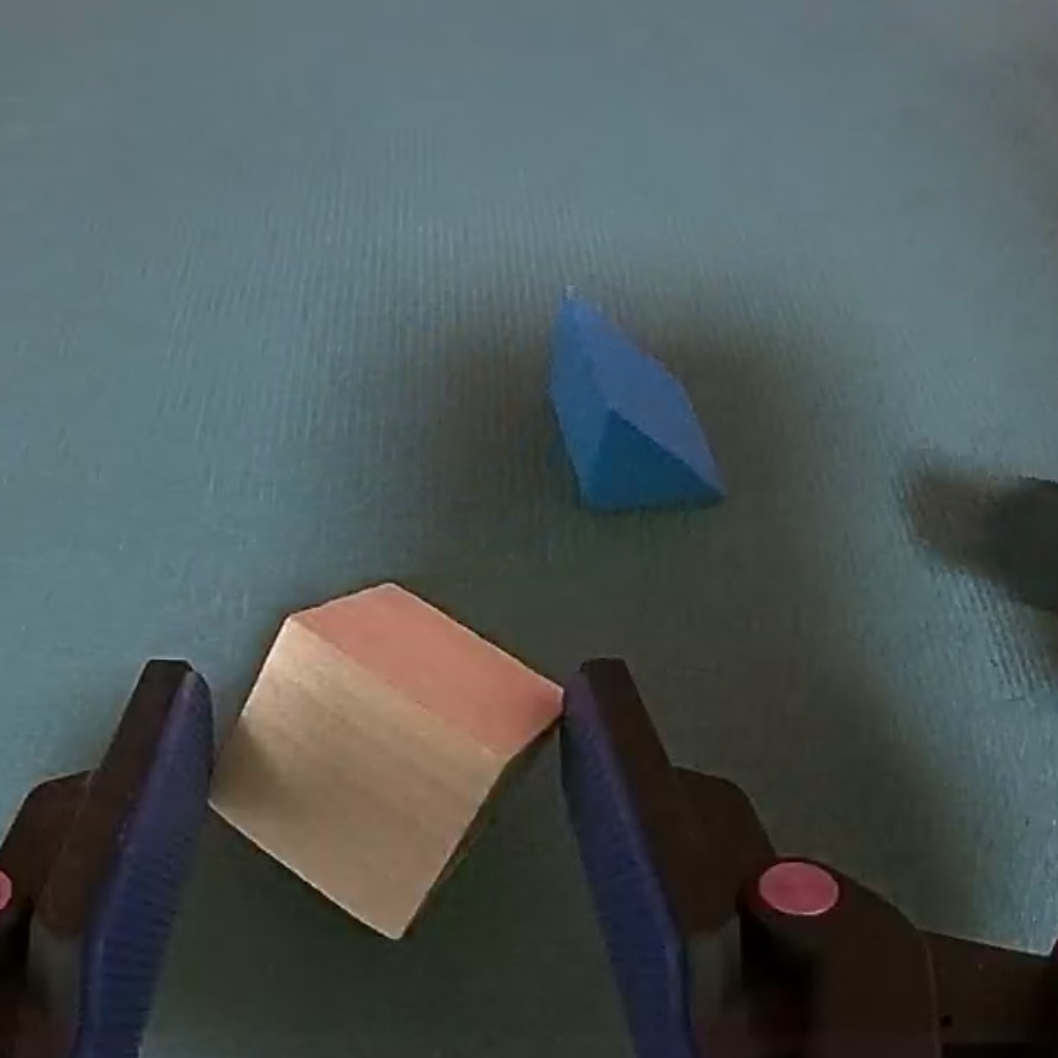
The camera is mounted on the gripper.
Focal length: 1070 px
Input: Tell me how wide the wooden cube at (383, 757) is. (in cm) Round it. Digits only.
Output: 3
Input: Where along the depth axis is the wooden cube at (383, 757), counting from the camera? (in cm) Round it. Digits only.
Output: 11
